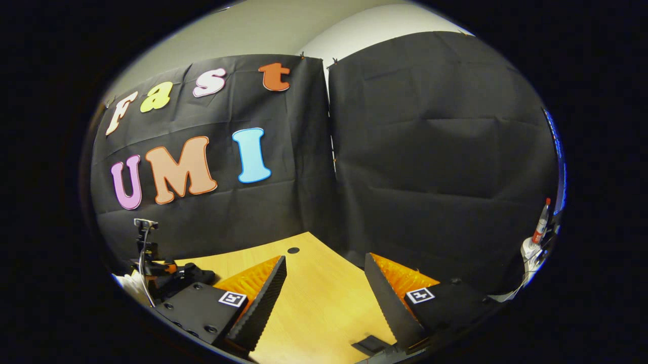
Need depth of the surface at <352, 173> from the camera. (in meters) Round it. 1.02 m
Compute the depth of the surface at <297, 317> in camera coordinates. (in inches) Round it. 13 in
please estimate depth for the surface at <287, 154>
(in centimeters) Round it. 95 cm
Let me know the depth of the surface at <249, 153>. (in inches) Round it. 33 in
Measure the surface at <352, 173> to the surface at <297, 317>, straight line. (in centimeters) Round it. 91 cm
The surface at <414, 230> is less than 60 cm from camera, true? nope
